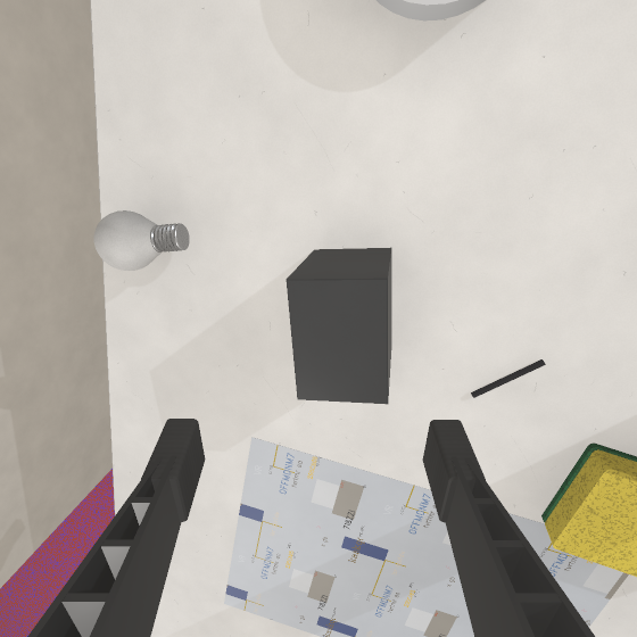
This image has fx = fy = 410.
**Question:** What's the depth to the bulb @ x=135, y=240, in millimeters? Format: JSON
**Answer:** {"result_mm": 247}

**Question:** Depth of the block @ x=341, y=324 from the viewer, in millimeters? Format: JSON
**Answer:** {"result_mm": 200}

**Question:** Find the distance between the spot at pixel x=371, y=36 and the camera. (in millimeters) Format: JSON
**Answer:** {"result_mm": 214}

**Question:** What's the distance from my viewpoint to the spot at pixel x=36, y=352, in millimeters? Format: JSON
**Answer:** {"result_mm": 658}

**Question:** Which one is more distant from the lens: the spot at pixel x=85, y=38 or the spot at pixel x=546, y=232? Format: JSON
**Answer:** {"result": "spot at pixel x=85, y=38"}

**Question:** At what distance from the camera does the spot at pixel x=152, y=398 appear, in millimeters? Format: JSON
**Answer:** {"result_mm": 330}

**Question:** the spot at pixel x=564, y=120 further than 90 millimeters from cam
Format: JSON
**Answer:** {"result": true}

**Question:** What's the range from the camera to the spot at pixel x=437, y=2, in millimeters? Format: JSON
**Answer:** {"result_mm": 184}

